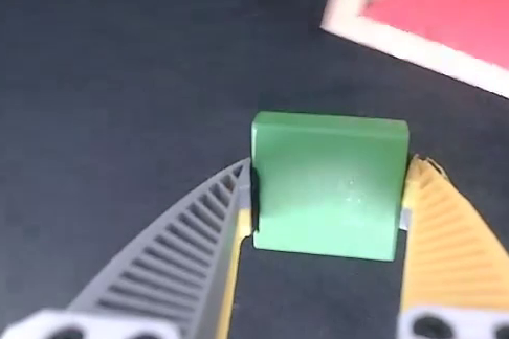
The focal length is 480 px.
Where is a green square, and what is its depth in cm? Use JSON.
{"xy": [330, 171], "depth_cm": 11.9}
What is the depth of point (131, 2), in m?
0.20
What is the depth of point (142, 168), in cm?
23.1
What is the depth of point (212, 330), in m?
0.08
